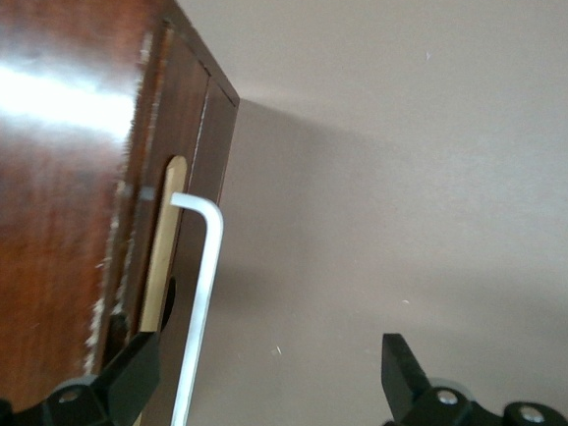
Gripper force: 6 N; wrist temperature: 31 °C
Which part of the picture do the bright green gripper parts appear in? The gripper parts are black, not bright green, and they are in the bottom corners.
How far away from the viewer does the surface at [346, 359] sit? The depth is 37.3 centimeters.
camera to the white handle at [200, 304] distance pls Somewhere near 21.7 centimeters.
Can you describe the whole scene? A glossy, dark reddish-brown wooden piece with worn edges fills the left side, with a light tan strip and a white bent bar along its side. A plain greyish-beige surface takes up the right side, with a soft shadow beside the wood. Black gripper parts with metal screws reach in from the two bottom corners.
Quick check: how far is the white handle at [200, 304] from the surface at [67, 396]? About 11.3 centimeters apart.
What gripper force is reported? 6 N
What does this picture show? It shows a close, tilted view of a dark reddish-brown wooden piece with a pale bent bar on its side, next to a plain greyish surface, with black gripper parts at the bottom.
